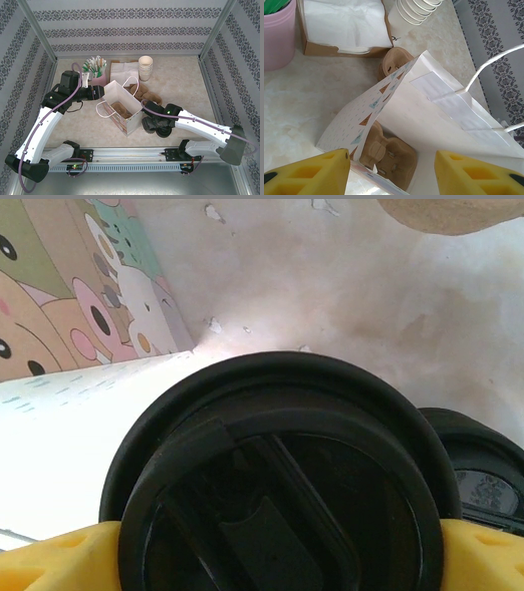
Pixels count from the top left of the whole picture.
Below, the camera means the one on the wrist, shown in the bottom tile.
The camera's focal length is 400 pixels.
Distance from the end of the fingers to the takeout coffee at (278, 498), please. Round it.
Around 2 cm
